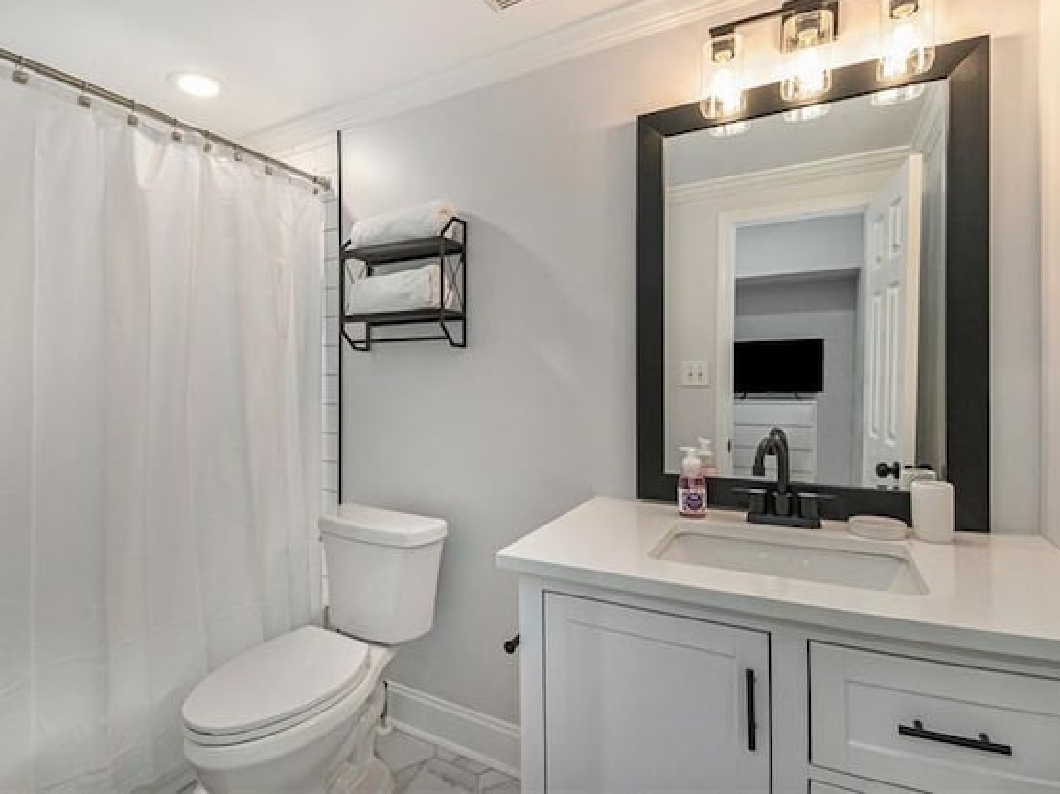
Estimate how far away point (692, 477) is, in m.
1.401
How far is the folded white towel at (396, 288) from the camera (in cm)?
181.9
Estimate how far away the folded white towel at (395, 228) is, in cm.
180.4
